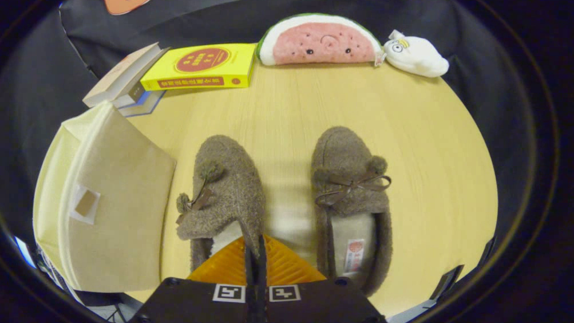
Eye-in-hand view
Query: Is pixel 238,95 located more distant from the camera compared to the beige fabric storage box at 113,204?
1: Yes 2: No
Result: 1
Query: Could you estimate how far the yellow book at 202,66 is from the camera?
1: 0.329 metres 2: 0.533 metres 3: 0.862 metres 4: 0.203 metres
Result: 1
Query: What's the z-distance of the watermelon plush at 319,41 from the camera?
1: 0.318 metres 2: 0.606 metres
Result: 1
Query: Please tell me whether pixel 399,205 or pixel 138,53 is farther from the camera.
1: pixel 399,205 2: pixel 138,53
Result: 2
Query: From the camera's viewpoint, is pixel 261,167 closer in than pixel 165,66?
1: Yes 2: No
Result: 1
Query: Quick one: depth of pixel 248,96?
1: 0.345 metres 2: 0.033 metres 3: 0.072 metres 4: 0.158 metres
Result: 1
Query: Determine the distance from the beige fabric storage box at 113,204 to the yellow book at 202,66.
1: 0.598 metres 2: 0.363 metres 3: 0.134 metres 4: 0.221 metres
Result: 2
Query: Estimate the camera's range to pixel 416,178.
1: 0.140 metres 2: 0.254 metres
Result: 2
